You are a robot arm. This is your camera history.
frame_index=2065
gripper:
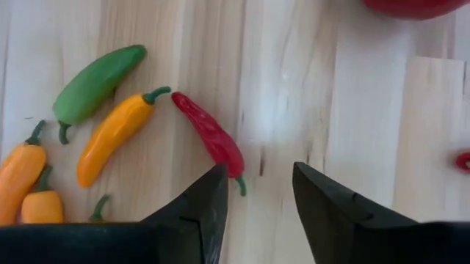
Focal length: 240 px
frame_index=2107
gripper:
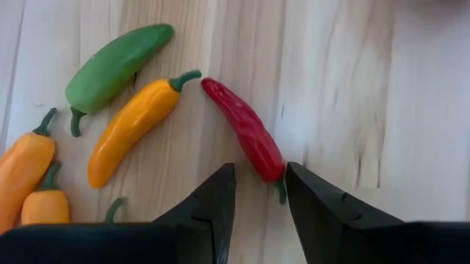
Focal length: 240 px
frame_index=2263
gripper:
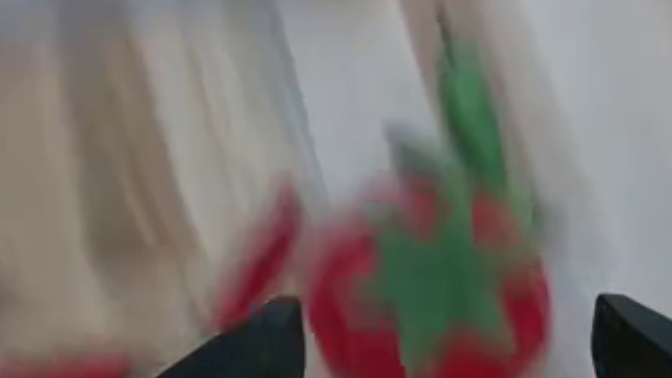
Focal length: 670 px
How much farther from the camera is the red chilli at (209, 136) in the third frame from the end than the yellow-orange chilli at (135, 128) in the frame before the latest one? 2.4 cm
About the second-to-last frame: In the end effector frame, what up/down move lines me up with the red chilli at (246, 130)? 2.1 cm up
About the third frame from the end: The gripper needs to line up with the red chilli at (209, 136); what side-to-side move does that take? 2.5 cm to the left
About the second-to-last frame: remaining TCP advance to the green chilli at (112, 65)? 0.8 cm
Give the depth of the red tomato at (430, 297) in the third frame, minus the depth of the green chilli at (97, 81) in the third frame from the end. 4.8 cm
